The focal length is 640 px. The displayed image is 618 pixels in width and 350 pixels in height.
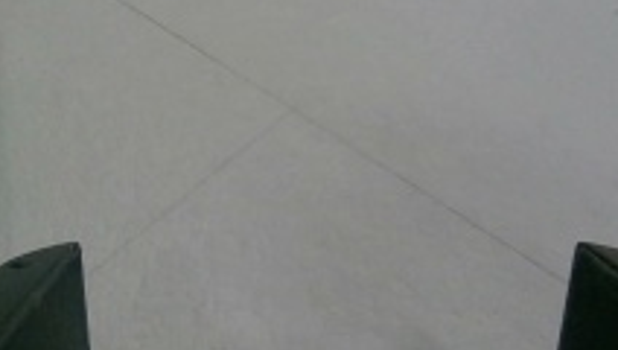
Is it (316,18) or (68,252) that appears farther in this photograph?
(316,18)

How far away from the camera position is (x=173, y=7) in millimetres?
201

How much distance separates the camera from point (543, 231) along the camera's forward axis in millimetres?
146

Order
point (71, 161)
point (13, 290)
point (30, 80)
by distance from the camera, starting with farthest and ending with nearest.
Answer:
point (30, 80)
point (71, 161)
point (13, 290)

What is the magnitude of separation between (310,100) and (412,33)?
0.039 meters

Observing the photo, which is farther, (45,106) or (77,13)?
(77,13)

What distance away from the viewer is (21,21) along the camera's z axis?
0.200 meters

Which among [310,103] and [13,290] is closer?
[13,290]

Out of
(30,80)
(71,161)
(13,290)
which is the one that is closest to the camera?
(13,290)

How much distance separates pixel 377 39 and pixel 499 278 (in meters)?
0.082

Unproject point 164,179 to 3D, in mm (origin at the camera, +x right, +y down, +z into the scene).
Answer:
(-36, 1, 158)

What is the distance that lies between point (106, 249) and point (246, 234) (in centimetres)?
3.3

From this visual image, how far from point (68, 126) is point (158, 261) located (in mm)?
53

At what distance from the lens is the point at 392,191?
15.4cm

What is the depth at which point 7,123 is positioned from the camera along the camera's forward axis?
0.565ft

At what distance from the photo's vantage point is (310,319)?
0.134m

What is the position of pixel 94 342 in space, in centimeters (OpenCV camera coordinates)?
(-4.6, 3.6, 13.1)

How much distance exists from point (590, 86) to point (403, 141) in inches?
2.08

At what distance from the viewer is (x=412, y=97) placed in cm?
17.4

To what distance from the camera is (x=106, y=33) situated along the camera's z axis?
0.195 metres

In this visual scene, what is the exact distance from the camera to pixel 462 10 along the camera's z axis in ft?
0.640

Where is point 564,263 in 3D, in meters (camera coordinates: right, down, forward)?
(0.055, 0.020, 0.141)
